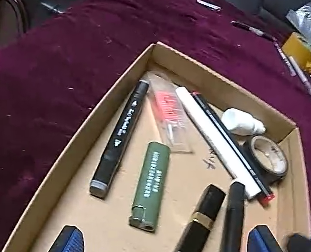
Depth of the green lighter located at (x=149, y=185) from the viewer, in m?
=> Roughly 0.215 m.
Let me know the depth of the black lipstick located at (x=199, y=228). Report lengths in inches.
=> Roughly 8.0 in.
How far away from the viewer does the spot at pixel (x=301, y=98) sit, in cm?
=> Roughly 48.9 cm.
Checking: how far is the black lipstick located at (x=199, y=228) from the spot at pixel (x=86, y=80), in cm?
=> Roughly 17.8 cm.
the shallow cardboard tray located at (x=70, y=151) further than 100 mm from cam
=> Yes.
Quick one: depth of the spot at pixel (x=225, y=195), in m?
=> Roughly 0.234 m.
